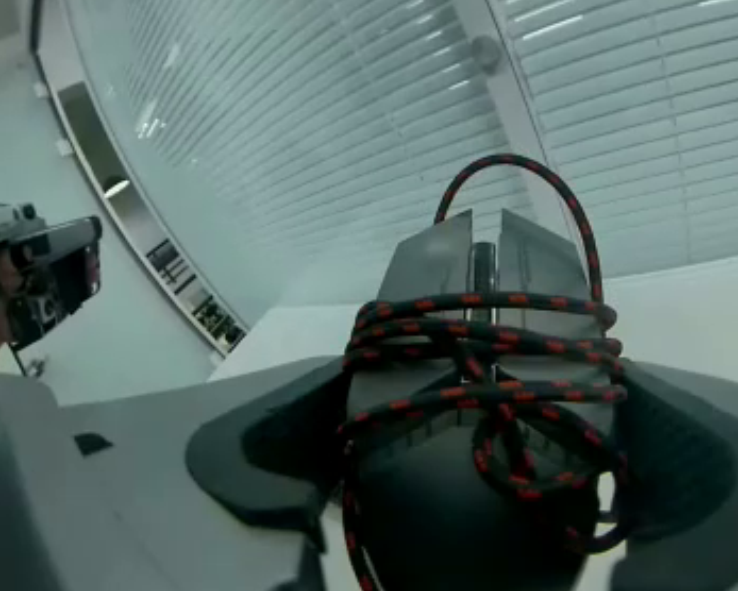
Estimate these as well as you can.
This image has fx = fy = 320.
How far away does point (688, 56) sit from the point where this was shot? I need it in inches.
5.9 in
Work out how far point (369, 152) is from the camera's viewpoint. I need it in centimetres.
45.5 cm
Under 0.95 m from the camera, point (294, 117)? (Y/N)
Y
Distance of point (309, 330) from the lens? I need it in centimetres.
79.9 cm
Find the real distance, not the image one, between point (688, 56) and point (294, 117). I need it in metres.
0.555 m
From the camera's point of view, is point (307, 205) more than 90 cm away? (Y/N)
N
